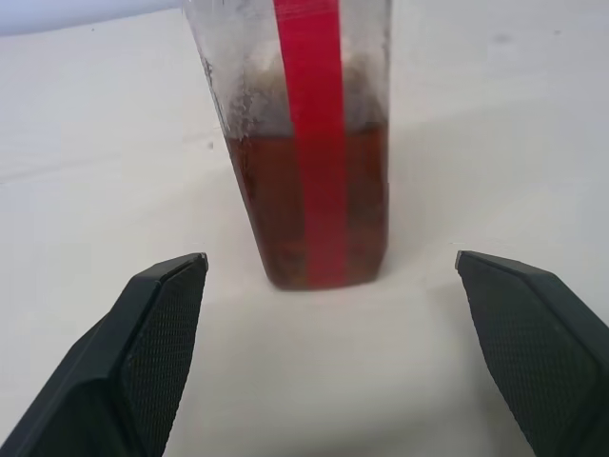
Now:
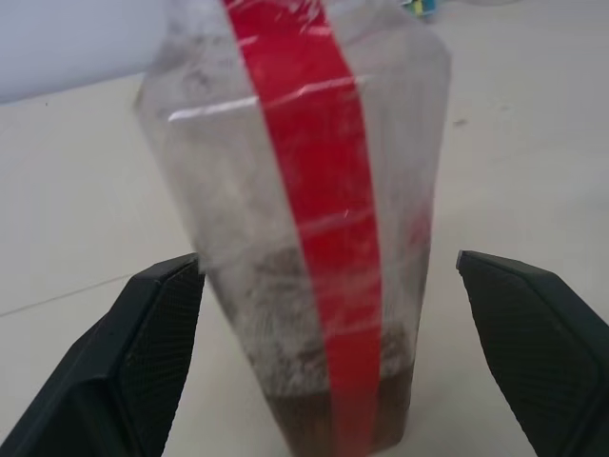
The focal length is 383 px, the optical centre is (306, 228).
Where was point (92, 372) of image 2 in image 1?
on the gripper
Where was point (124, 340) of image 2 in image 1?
on the gripper
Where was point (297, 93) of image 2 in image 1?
out of view
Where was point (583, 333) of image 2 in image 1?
on the gripper
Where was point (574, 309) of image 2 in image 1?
on the gripper
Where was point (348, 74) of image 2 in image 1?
out of view
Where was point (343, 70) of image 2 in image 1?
out of view
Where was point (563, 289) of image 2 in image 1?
on the gripper
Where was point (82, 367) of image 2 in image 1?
on the gripper
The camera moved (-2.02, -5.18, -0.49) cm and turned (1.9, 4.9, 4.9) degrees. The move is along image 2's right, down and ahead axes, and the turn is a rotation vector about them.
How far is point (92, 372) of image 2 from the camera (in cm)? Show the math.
In image 1: it moves with the camera, so can't triangulate
Estimated depth ≈ 5.7 cm
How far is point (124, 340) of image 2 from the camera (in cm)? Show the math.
In image 1: it moves with the camera, so can't triangulate
Estimated depth ≈ 6.2 cm
